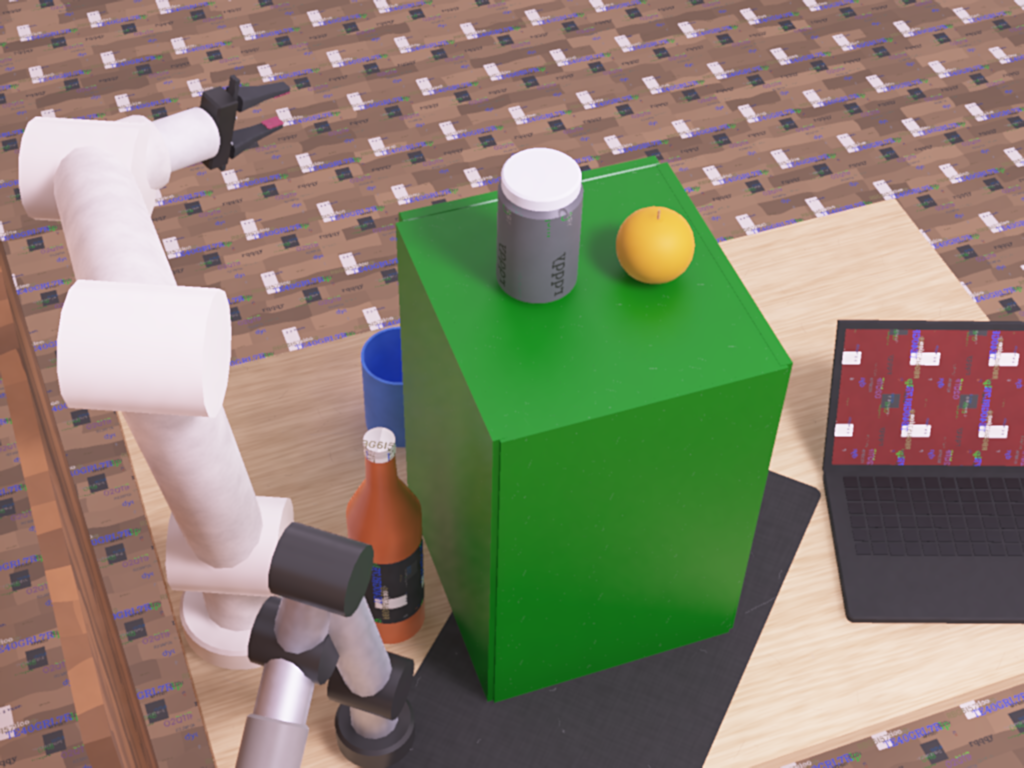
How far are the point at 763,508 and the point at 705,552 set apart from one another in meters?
0.271

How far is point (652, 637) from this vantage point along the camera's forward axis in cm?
170.1

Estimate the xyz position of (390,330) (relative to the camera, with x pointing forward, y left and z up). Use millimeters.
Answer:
(1884, 142, 63)

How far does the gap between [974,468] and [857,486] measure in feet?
0.469

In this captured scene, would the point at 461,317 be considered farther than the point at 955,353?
No

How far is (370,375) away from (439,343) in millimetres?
371

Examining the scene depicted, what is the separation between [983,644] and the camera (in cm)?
174.8

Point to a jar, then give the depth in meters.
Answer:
(538, 225), 1.392 meters

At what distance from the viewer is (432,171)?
3.653m

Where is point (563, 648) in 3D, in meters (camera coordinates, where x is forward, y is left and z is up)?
(1.653, -0.053, -0.272)

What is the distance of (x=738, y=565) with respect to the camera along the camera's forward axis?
5.420 ft

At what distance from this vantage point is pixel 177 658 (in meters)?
2.800

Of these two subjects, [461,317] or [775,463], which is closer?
[461,317]

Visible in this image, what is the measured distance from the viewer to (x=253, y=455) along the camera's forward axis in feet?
6.229

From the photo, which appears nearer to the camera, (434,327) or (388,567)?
(434,327)

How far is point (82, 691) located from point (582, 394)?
19.10 inches

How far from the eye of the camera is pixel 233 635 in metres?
1.694

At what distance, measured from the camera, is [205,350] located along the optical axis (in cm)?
121.7
